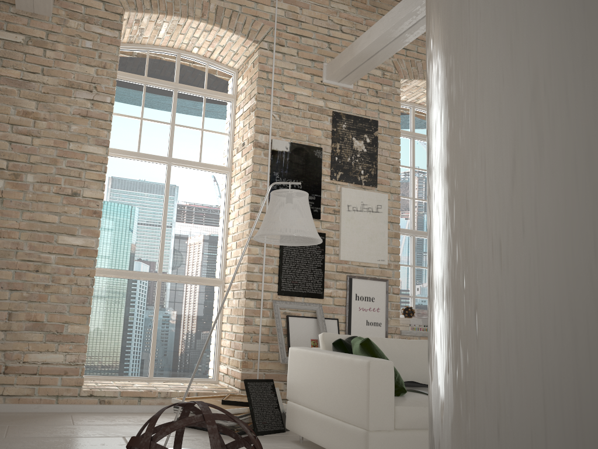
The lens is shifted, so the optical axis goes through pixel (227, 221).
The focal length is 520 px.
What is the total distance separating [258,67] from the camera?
5482 millimetres

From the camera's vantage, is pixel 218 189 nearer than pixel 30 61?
No

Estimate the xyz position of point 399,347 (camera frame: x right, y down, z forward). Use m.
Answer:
(1.33, 0.97, 4.02)

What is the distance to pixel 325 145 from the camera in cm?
561

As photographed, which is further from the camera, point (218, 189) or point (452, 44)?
point (218, 189)

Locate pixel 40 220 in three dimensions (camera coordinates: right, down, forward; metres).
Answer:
(-1.63, -0.01, 4.53)

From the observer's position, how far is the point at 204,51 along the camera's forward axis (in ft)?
19.3

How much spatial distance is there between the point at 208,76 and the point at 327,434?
4.16m

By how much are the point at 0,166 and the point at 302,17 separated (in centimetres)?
354

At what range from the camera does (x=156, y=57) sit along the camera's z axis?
19.2 ft

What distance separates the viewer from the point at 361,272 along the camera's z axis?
5513mm

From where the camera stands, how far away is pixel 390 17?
4.66 m

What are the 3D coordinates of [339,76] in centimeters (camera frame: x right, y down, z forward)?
(122, -157, 563)

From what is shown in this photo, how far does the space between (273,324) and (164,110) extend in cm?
261

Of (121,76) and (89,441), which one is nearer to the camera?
(89,441)

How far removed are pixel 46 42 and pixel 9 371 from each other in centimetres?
292

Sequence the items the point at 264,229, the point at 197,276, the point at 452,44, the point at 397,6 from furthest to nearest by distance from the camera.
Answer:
the point at 197,276 > the point at 397,6 > the point at 264,229 > the point at 452,44

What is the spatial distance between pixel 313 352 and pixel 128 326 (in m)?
2.35

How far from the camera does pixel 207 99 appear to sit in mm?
5996

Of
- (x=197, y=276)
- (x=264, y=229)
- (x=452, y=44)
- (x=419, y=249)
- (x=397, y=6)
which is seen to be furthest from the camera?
(x=419, y=249)

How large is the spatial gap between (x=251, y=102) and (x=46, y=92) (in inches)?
81.5

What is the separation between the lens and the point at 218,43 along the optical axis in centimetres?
570

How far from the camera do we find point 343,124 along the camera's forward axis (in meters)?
5.71
